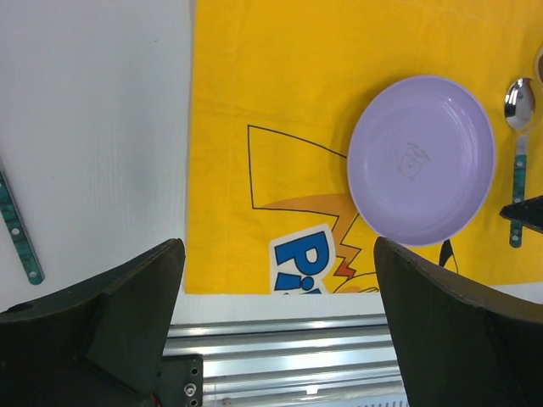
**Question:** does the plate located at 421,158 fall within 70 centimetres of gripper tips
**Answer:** Yes

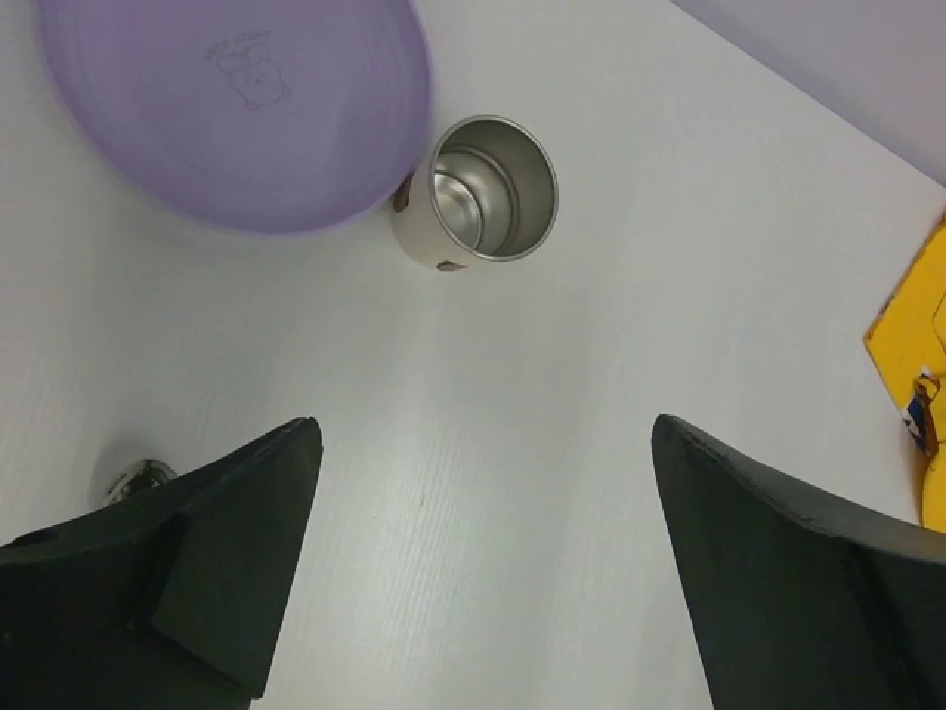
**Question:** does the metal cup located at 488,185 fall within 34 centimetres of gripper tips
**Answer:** Yes

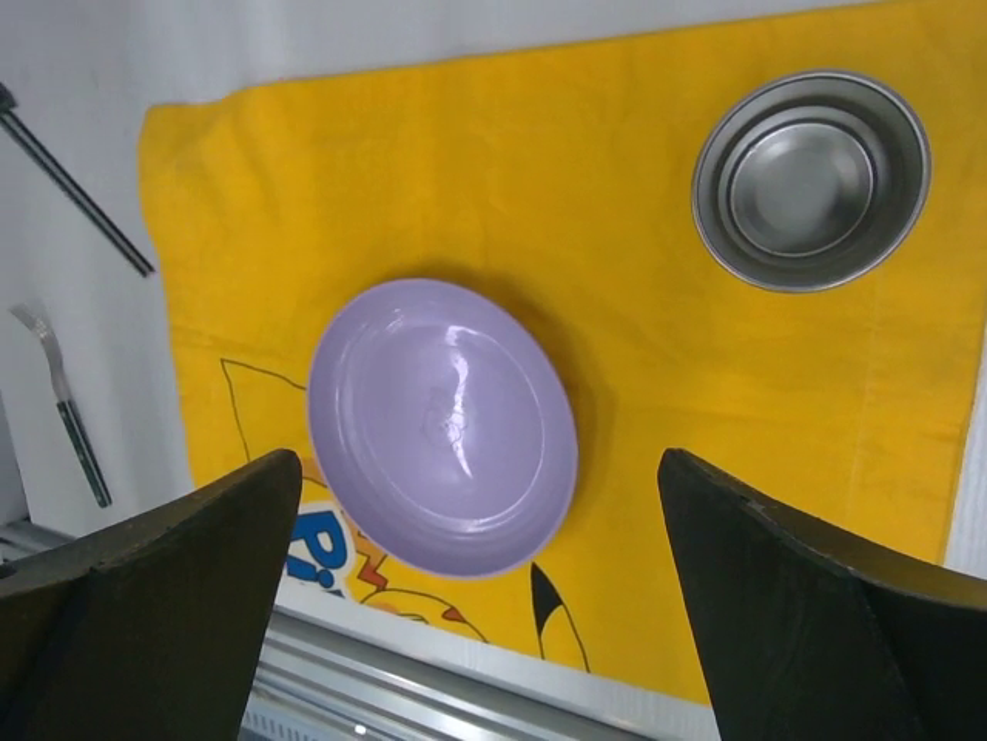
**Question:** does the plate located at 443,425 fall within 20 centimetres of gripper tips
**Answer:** No

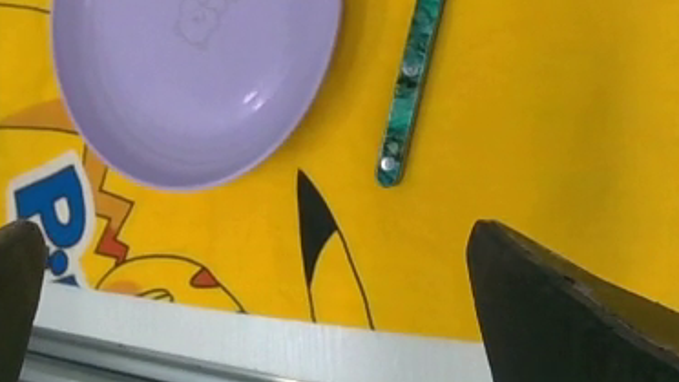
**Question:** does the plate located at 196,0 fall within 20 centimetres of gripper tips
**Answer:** No

